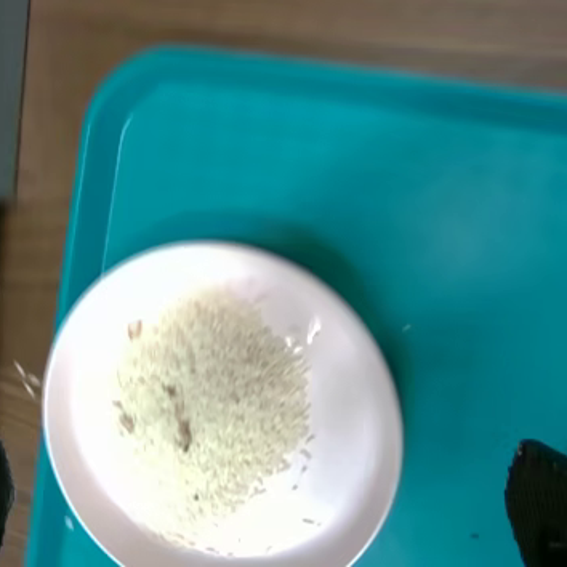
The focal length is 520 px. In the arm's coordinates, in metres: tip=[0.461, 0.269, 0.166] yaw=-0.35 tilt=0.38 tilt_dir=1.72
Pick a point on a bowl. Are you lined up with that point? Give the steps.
Bowl: at (309, 524)
Going straight down, the gripper lands at: (321, 316)
Error right in the picture ≈ -0.004 m
Error up in the picture ≈ -0.109 m
Picture right, in the arm's axes = (cos(yaw), sin(yaw)) = (cos(-0.35), sin(-0.35)) = (0.939, -0.343)
Picture up, in the arm's axes = (-sin(yaw), cos(yaw)) = (0.343, 0.939)
Move = error right × picture right + error up × picture up = -0.004 × (0.939, -0.343) + (-0.109) × (0.343, 0.939) = (-0.041, -0.101) m
Goal = tip + move = (0.461, 0.269) + (-0.041, -0.101) = (0.420, 0.168) m
Length of the move = √((-0.041)² + (-0.101)²) = 0.109 m
Lined up (within 0.02 m)? 0.109 ≥ 0.02, so no
